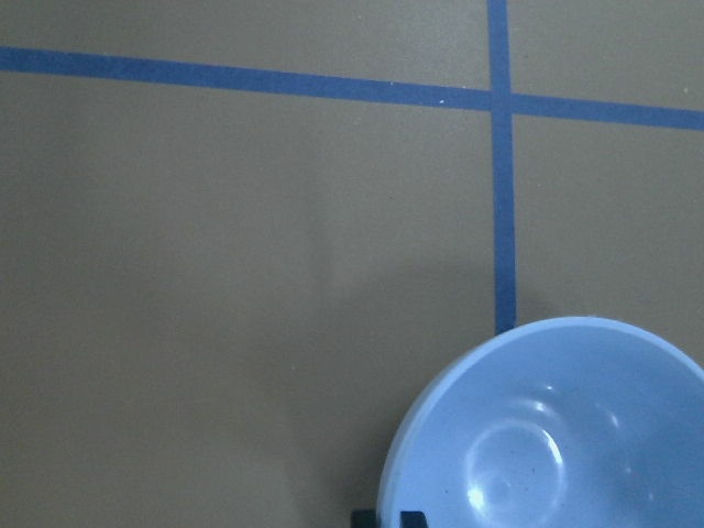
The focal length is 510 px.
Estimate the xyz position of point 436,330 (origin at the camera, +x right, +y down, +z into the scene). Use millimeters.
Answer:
(36, 28, 220)

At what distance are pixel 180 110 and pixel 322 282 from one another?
0.09 metres

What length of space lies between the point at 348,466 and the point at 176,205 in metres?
0.13

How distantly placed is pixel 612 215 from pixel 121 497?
24.3cm

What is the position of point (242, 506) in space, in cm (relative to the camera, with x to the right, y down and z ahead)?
(-4.3, 9.4, 20.0)

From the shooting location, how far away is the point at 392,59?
23.1 cm

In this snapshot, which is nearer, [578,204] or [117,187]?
[117,187]

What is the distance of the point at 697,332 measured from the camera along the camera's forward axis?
0.24 meters

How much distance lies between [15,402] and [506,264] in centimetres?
20.6

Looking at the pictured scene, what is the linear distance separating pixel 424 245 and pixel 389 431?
3.16 inches

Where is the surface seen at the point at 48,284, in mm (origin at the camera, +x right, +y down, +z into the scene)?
(-118, 7, 198)

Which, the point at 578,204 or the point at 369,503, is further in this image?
the point at 578,204

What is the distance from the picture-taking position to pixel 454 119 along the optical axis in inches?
9.15

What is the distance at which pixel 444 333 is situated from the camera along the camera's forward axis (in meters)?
0.22

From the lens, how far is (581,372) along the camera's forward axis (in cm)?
19.2

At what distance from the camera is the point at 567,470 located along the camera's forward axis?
0.21m

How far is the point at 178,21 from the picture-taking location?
0.22m

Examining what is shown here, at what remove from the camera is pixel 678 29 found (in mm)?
257

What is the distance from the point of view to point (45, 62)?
0.21 m

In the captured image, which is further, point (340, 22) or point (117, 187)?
point (340, 22)

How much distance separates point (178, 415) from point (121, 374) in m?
0.03
